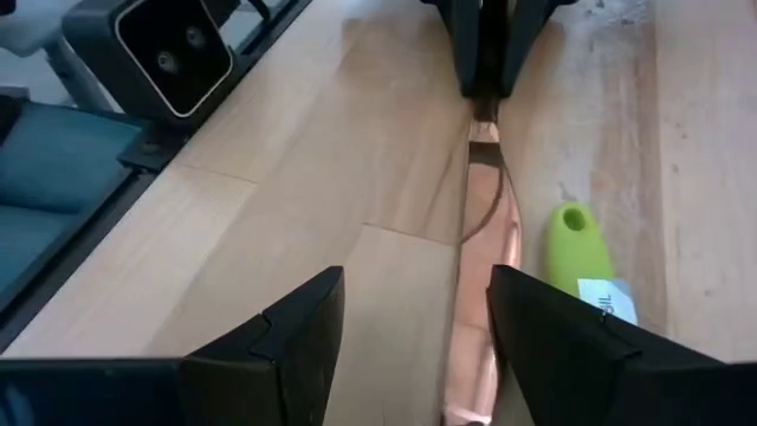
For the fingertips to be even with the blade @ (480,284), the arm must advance 0.7 centimetres.
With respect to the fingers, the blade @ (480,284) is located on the right.
